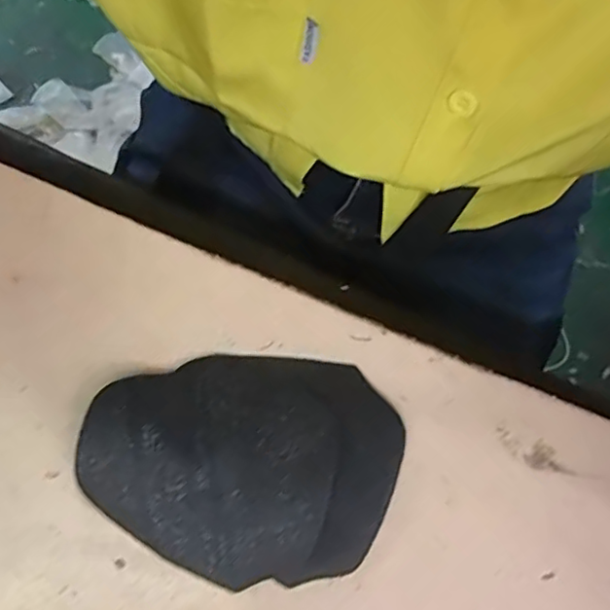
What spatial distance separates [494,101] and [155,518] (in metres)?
0.224

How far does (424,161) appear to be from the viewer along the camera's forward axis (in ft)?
0.984

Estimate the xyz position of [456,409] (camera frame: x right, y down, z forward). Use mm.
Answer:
(67, 46, 276)

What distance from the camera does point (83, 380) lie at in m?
0.263

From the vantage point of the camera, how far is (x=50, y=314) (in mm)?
272

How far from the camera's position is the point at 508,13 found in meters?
0.237

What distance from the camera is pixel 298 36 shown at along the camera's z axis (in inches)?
10.34

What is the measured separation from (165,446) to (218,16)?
181mm

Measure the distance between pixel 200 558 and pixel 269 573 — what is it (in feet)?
0.092

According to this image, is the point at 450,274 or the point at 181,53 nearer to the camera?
the point at 181,53

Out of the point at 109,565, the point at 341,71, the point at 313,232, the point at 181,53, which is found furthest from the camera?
the point at 313,232

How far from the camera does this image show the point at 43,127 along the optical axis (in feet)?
3.814

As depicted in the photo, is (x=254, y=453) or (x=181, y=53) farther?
(x=181, y=53)

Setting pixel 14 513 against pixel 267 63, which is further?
pixel 267 63

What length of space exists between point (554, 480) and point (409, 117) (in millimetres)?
173

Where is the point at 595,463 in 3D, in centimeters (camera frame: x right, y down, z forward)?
(12.8, 7.0, 27.7)

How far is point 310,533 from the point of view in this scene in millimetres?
245

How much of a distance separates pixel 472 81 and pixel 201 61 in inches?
5.42

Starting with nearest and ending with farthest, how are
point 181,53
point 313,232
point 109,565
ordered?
point 109,565 < point 181,53 < point 313,232

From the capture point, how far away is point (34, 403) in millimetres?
258

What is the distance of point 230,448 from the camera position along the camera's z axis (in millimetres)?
250

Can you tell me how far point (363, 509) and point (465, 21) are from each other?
199mm

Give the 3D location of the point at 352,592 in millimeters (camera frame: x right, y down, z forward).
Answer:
(19, 115, 249)
